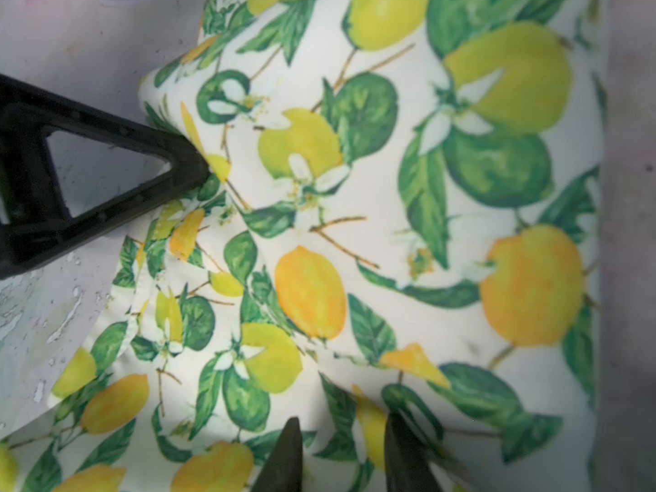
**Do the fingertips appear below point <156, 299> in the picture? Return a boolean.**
true

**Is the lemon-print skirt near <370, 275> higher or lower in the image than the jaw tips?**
higher

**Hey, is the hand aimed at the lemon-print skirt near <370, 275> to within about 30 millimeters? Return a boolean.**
false

